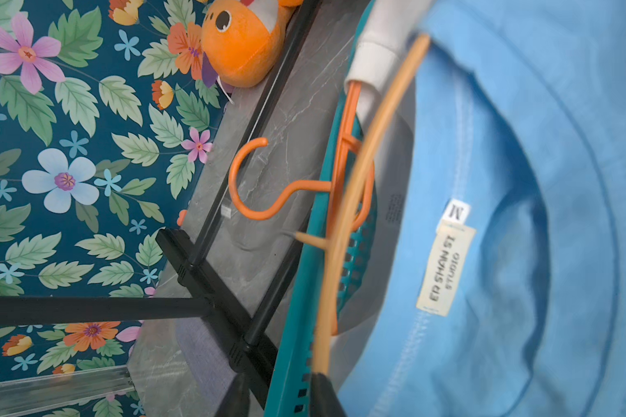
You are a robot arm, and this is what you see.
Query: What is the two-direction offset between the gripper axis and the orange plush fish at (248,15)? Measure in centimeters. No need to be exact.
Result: left: 4cm, up: 16cm
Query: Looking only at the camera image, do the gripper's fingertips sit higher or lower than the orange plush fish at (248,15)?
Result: lower
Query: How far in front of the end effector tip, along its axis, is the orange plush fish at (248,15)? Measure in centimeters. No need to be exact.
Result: 35cm
